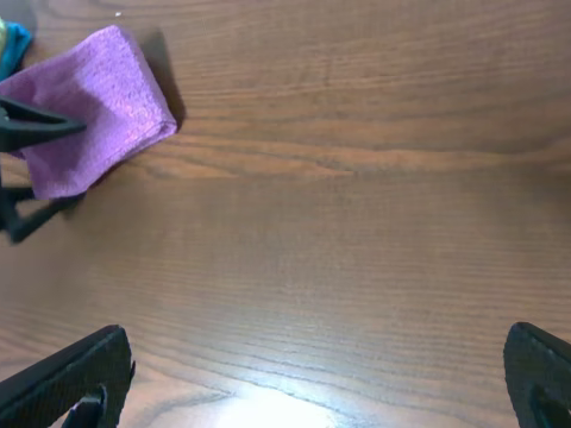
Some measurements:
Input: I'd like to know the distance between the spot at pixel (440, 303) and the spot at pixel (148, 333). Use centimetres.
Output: 24.8cm.
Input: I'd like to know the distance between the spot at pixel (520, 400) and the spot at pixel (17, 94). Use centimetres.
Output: 46.6cm.
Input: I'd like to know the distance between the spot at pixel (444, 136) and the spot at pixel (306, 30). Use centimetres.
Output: 16.9cm.
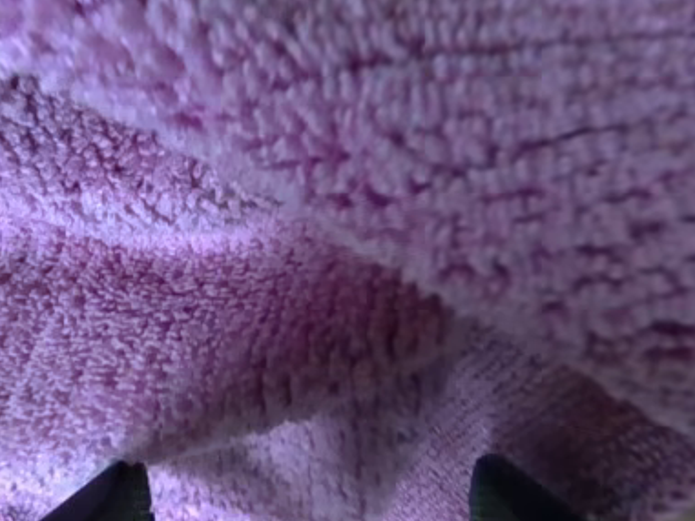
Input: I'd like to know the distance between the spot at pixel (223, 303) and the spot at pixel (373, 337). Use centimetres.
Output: 2.6cm.
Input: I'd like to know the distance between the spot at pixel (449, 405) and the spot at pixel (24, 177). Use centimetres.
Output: 8.3cm.
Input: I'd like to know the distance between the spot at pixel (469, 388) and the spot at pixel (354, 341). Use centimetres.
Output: 2.4cm.
